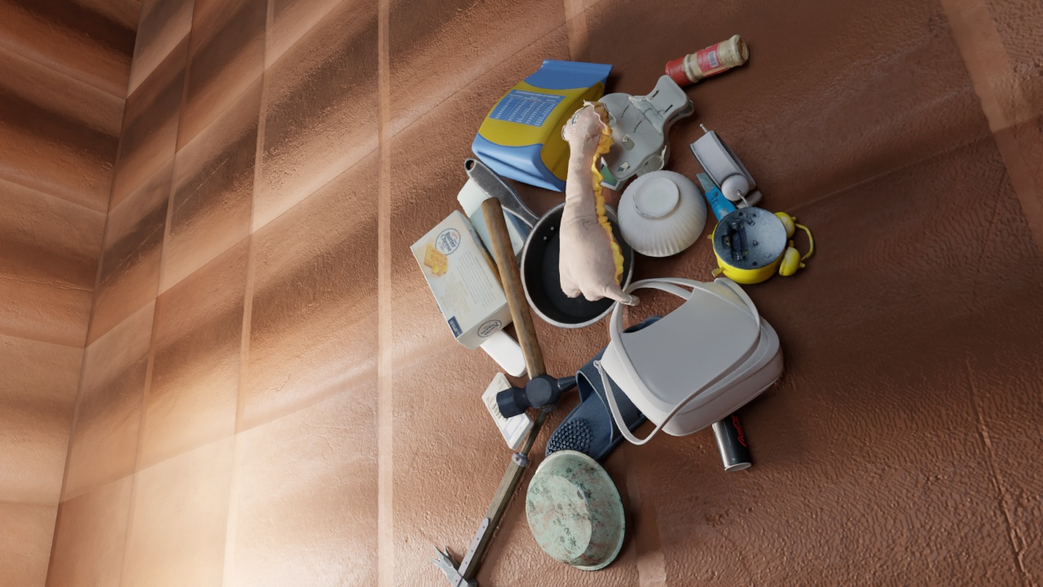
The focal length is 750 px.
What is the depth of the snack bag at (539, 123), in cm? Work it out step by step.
Opposite edges: (565, 60), (515, 180)
Physical size parallel to the image plane ≈ 20.5 cm
Size in pixels = √((565 - 515)² + (180 - 60)²) = 130 px
Depth = focal length × physical size / size in pixels = 750 × 20.5 / 130 = 118.3 cm
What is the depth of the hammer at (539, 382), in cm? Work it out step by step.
Opposite edges: (494, 197), (511, 416)
Physical size parallel to the image plane ≈ 31.5 cm
Size in pixels = √((511 - 494)² + (416 - 197)²) = 220 px
Depth = focal length × physical size / size in pixels = 750 × 31.5 / 220 = 107.4 cm
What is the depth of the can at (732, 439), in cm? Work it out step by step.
Opposite edges: (725, 417), (740, 470)
Physical size parallel to the image plane ≈ 6.4 cm
Size in pixels = √((740 - 725)² + (470 - 417)²) = 55 px
Depth = focal length × physical size / size in pixels = 750 × 6.4 / 55 = 87.3 cm
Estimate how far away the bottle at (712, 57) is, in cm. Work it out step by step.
Opposite edges: (670, 77), (747, 46)
Physical size parallel to the image plane ≈ 11.4 cm
Size in pixels = √((747 - 670)² + (77 - 46)²) = 83 px
Depth = focal length × physical size / size in pixels = 750 × 11.4 / 83 = 103.0 cm
